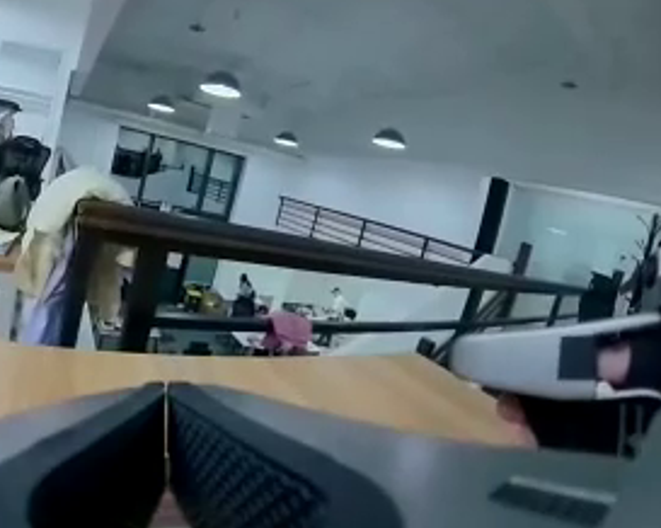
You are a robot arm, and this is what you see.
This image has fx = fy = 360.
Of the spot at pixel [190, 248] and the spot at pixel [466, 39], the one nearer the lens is the spot at pixel [190, 248].
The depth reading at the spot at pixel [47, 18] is 2.9 metres.
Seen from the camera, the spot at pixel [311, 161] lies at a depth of 7.1 metres.
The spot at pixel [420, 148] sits 6.1 metres from the camera.
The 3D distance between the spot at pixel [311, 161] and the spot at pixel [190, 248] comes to 6.7 metres.
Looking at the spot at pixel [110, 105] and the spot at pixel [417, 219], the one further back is the spot at pixel [417, 219].
